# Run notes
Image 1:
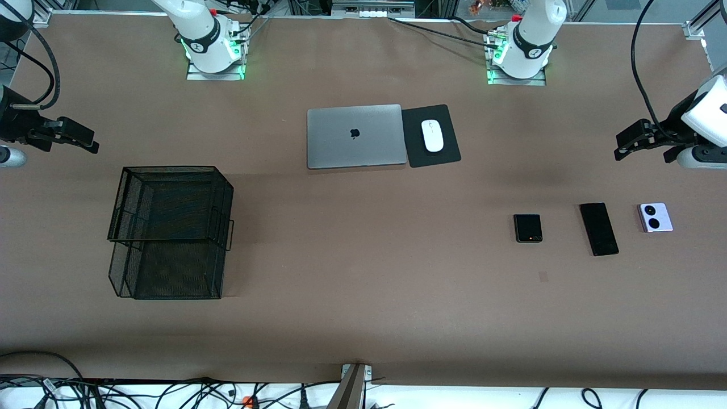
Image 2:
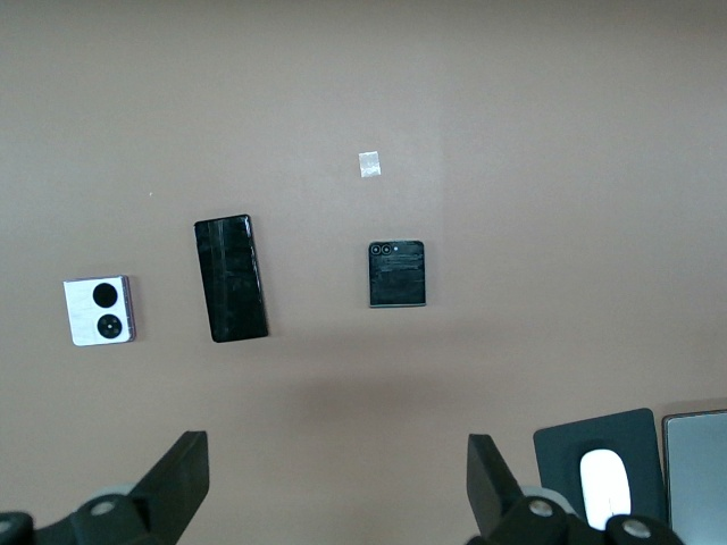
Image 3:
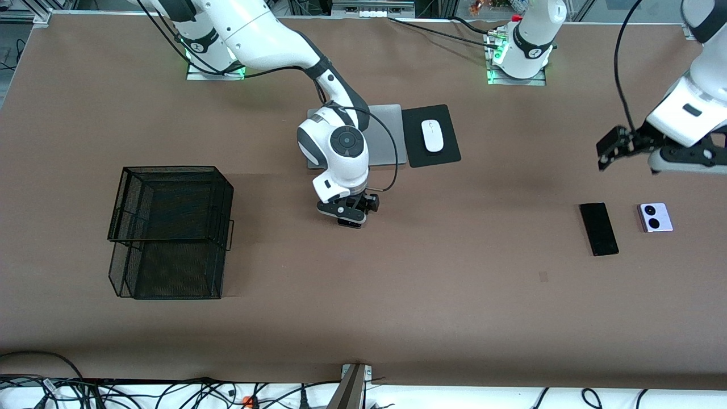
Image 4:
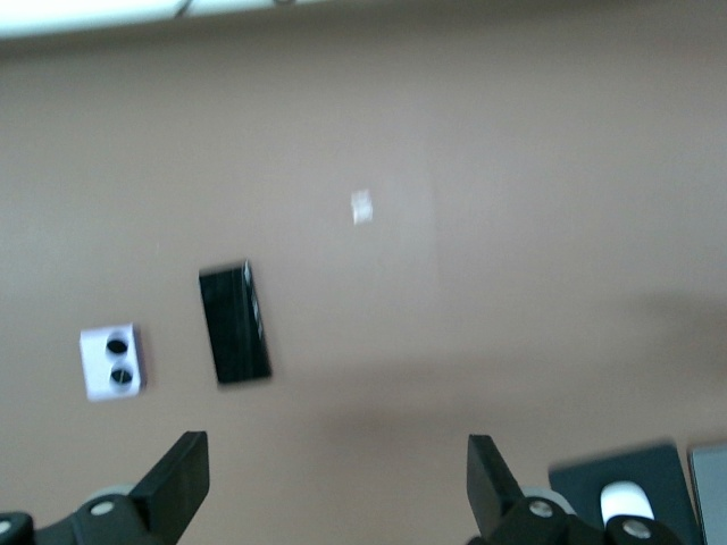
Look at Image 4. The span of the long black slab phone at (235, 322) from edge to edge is 7 cm.
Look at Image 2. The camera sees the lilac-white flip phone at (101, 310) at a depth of 55 cm.
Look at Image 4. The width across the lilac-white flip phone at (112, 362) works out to 8 cm.
